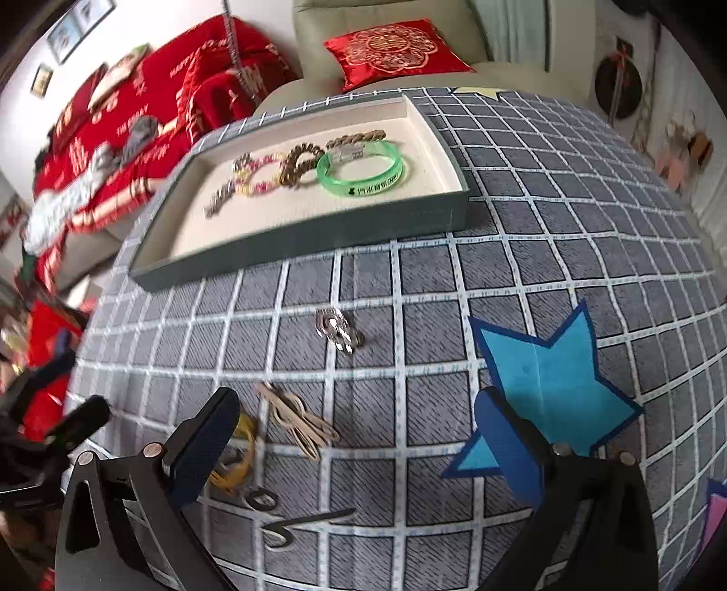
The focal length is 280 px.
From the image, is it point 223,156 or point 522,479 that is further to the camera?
point 223,156

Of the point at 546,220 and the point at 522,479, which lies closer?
the point at 522,479

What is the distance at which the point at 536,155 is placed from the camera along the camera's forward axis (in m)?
0.21

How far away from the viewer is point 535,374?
0.13 m

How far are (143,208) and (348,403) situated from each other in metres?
1.30

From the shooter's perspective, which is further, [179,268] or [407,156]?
[407,156]

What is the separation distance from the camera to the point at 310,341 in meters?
0.17

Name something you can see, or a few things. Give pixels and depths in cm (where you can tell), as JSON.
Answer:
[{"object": "silver clip", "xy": [339, 331], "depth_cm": 16.1}, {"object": "bench", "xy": [545, 255], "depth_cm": 15.9}, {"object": "brown coil bracelet", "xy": [300, 165]}, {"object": "green bangle", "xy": [366, 169]}, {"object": "tray", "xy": [314, 232], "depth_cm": 17.7}]

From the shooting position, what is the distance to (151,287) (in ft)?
0.70

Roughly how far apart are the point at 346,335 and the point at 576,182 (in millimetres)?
262

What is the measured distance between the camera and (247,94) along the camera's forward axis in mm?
654

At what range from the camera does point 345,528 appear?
11.1 cm

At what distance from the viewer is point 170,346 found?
18.8cm

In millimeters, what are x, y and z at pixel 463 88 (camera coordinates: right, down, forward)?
(174, -359, 321)

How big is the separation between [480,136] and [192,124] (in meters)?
0.89

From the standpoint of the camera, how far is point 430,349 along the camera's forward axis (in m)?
0.15

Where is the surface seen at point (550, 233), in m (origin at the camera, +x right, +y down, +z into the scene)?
(0.145, -0.057, 0.167)

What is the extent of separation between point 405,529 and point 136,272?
0.28 meters
